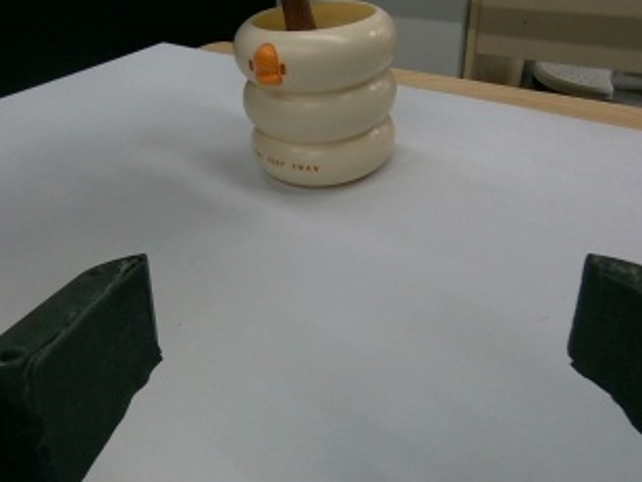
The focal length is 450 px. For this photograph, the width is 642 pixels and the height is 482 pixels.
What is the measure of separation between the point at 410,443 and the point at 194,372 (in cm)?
9.6

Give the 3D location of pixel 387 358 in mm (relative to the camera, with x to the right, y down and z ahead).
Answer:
(29, 51, 196)

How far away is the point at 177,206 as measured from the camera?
30.5cm

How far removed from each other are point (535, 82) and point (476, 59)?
0.58 m

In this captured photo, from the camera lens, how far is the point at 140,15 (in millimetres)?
1047

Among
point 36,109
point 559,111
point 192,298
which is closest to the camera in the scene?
point 192,298

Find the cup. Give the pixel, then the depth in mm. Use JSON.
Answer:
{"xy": [318, 92], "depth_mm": 263}

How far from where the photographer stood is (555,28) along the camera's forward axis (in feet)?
4.10

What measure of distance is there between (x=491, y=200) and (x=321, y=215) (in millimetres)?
107

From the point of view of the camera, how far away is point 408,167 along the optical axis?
1.053 ft

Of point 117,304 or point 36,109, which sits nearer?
point 117,304

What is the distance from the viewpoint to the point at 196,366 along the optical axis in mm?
201

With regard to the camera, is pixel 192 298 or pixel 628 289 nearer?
pixel 628 289

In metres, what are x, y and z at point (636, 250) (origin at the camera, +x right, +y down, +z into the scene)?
(0.166, 0.005, 0.236)

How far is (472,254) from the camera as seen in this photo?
244 mm

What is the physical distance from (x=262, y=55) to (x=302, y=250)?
0.11 metres

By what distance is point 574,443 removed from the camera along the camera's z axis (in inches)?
6.32

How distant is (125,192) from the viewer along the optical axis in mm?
327
